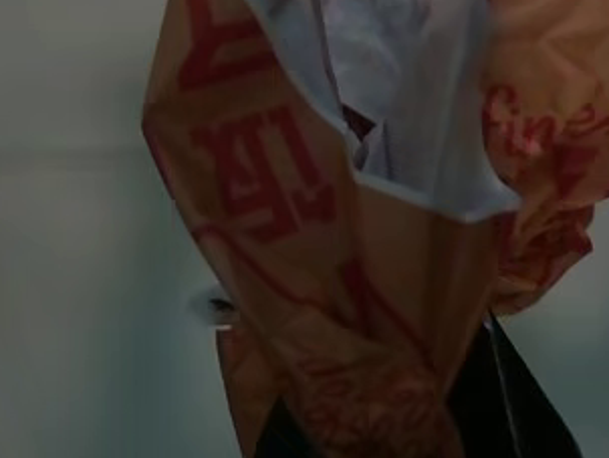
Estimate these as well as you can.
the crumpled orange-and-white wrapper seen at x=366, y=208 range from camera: 6.9 centimetres
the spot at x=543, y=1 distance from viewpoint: 7.4 centimetres
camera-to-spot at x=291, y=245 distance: 7.1 centimetres
